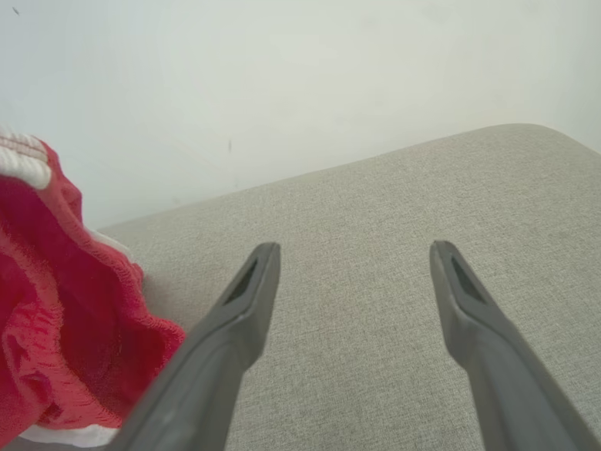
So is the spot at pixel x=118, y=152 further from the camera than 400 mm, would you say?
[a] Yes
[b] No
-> a
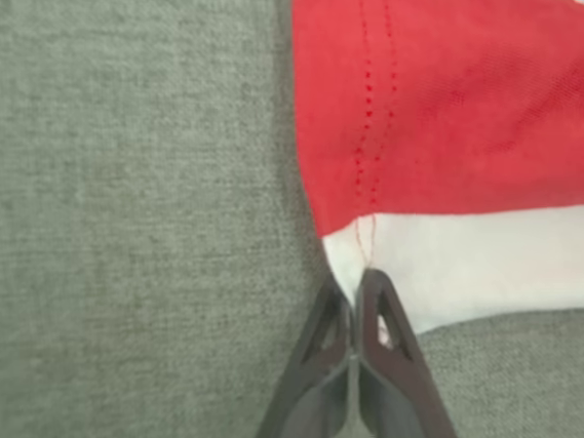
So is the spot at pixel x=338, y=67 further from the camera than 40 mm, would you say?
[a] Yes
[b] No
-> a
